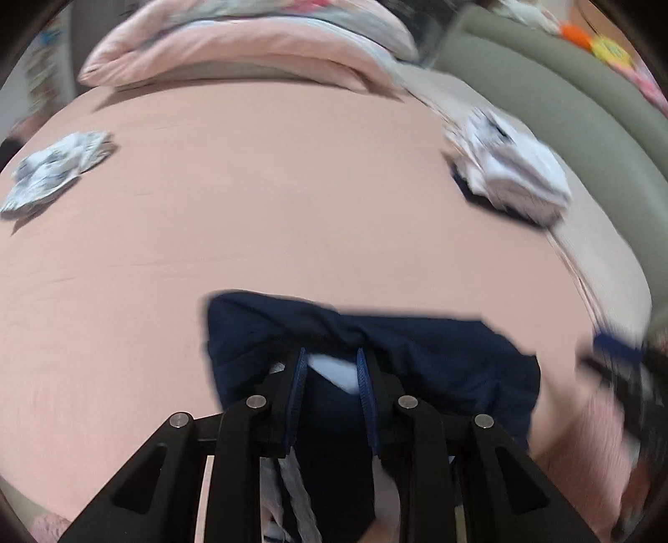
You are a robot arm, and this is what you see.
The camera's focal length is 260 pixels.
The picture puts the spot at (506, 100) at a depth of seventy-one centimetres.
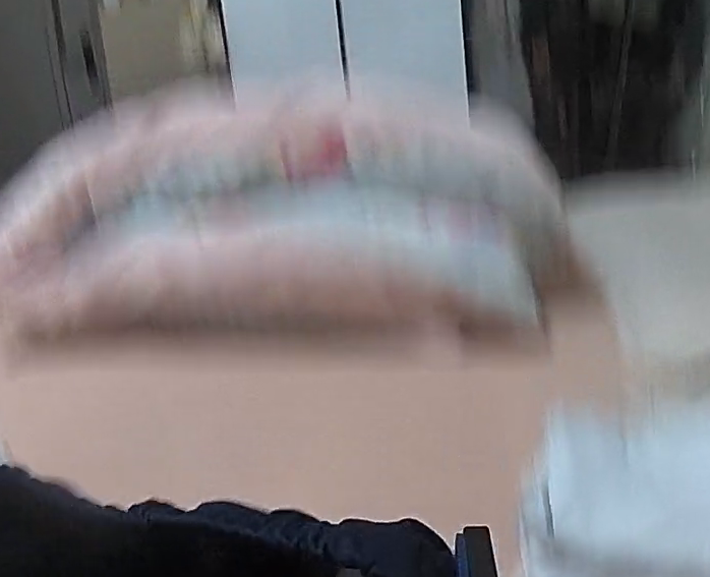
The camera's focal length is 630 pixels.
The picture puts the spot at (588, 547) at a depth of forty centimetres.
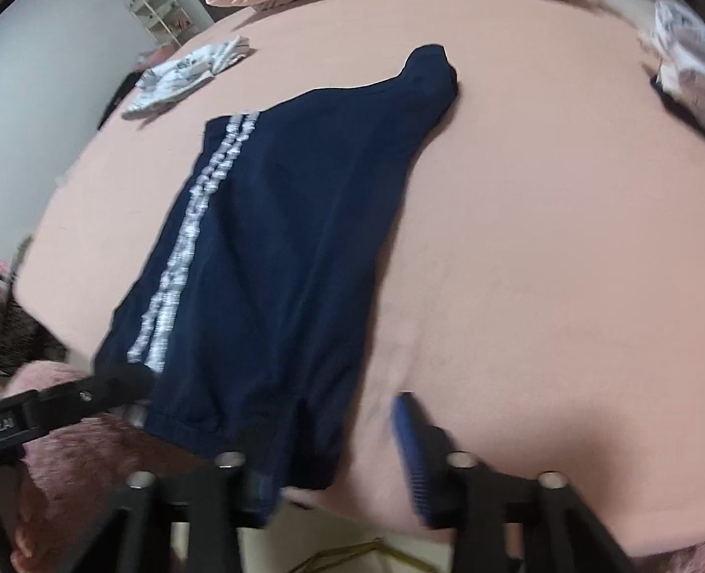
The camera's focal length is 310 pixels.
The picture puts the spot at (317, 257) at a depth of fourteen centimetres.
